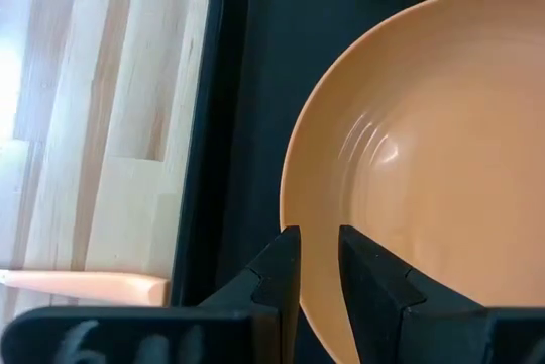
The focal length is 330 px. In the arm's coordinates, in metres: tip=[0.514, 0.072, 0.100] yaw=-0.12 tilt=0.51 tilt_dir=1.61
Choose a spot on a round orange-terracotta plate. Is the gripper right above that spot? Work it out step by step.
Round orange-terracotta plate: at (450, 152)
Going straight down, the gripper lands at: (323, 239)
Offset right in the picture: about 0.082 m
Offset up in the picture: about 0.055 m
Picture right, in the arm's axes = (cos(yaw), sin(yaw)) = (cos(-0.12), sin(-0.12)) = (0.993, -0.120)
Picture up, in the arm's axes = (-sin(yaw), cos(yaw)) = (0.120, 0.993)
Move = offset right * picture right + offset up * picture up = 0.082 * (0.993, -0.120) + 0.055 * (0.120, 0.993) = (0.088, 0.045) m
Target = tip + move = (0.514, 0.072) + (0.088, 0.045) = (0.602, 0.117) m
Distance to move = sqrt(0.088^2 + 0.045^2) = 0.099 m
Lined up (within 0.02 m)? 0.099 >= 0.02, so no
